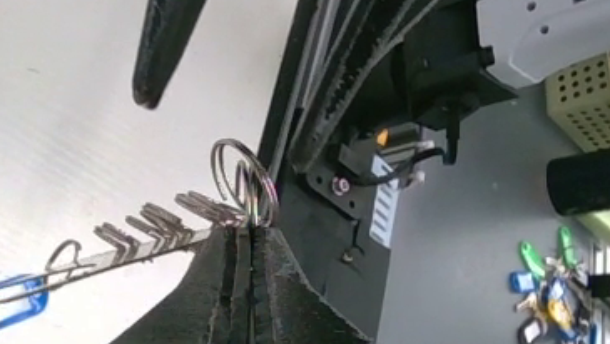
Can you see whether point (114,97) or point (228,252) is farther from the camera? point (114,97)
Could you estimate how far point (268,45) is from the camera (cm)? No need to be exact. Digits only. 55
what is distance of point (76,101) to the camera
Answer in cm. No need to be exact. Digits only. 42
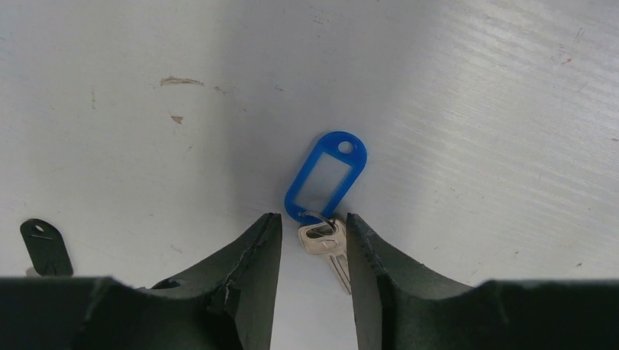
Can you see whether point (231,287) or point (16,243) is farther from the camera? point (16,243)
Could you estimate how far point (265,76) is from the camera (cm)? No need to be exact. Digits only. 12
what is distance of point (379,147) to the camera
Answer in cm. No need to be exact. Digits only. 13
